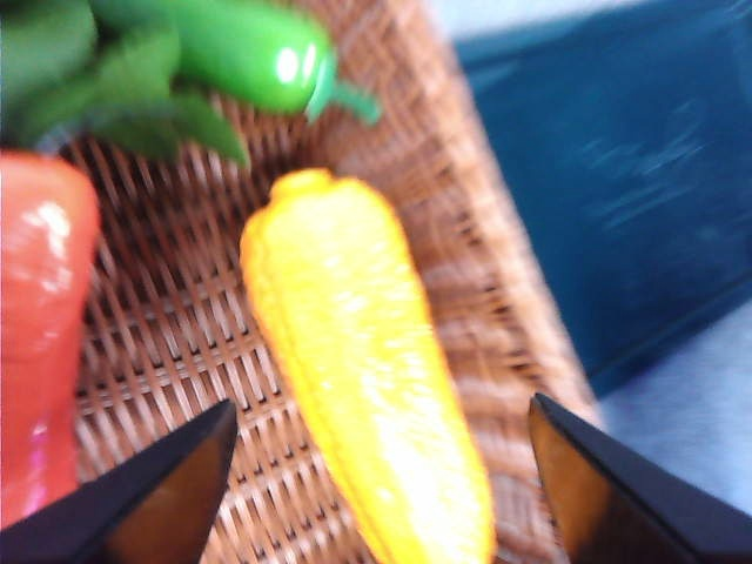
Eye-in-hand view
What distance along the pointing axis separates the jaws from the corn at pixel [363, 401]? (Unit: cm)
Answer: 1.9
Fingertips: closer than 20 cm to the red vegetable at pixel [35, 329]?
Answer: Yes
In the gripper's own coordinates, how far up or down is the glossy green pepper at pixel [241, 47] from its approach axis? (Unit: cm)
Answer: up: 8.0
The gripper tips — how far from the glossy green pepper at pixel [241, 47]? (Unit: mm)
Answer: 109
